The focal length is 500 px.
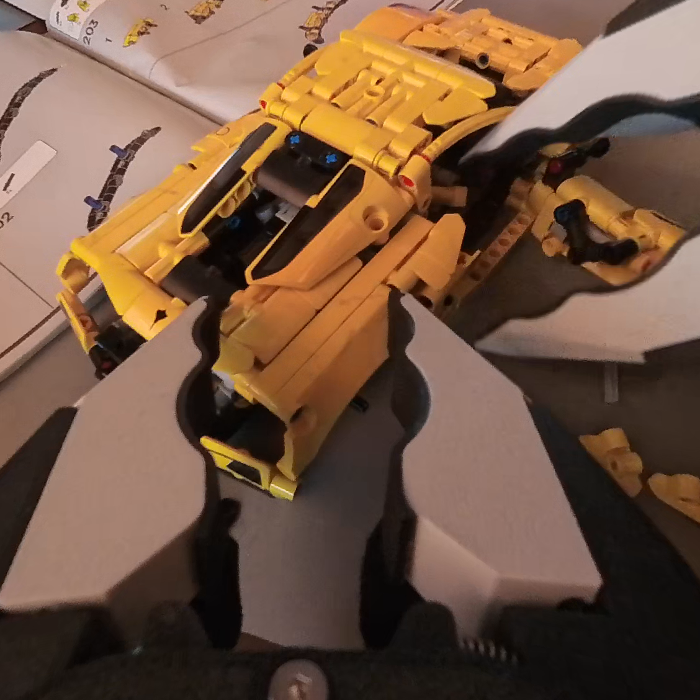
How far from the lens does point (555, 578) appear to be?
6.7 cm

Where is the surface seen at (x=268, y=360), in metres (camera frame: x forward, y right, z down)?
(0.144, -0.025, 0.003)

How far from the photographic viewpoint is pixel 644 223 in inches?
7.20

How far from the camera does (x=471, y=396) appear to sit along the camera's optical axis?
0.097 m

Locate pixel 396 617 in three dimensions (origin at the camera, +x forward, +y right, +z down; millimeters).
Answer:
(155, 13, 81)

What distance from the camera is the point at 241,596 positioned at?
6.15 inches

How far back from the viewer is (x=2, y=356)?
0.630ft

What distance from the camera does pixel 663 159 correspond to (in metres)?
0.262

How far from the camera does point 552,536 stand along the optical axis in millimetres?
72

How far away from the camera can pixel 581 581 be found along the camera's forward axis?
0.219 ft

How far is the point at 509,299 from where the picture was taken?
21.7 cm

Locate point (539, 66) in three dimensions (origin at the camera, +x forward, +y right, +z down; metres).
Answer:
(0.227, 0.082, -0.125)
